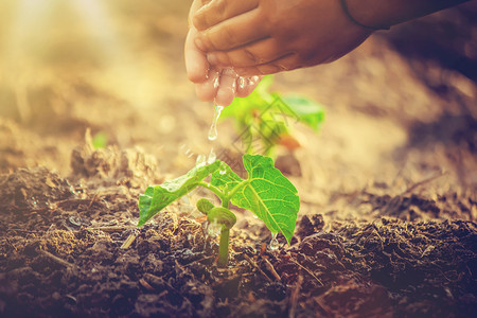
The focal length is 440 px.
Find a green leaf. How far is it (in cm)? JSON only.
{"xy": [268, 195], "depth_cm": 27.4}
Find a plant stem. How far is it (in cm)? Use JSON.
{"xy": [224, 248], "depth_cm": 27.8}
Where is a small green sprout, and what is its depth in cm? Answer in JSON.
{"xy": [231, 191], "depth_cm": 27.2}
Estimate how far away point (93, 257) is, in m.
0.277
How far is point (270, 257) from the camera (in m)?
0.297
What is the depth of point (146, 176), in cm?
39.9
